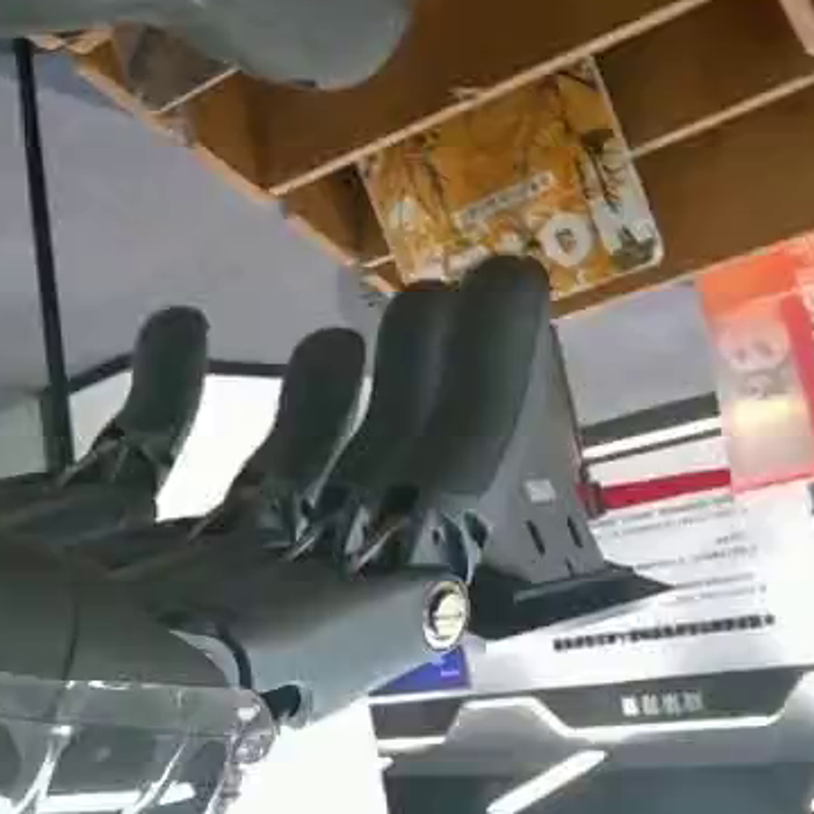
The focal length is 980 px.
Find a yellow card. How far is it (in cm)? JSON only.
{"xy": [516, 186], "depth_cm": 18.9}
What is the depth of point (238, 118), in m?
0.195
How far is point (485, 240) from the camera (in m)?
0.195
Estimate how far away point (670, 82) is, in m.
0.177
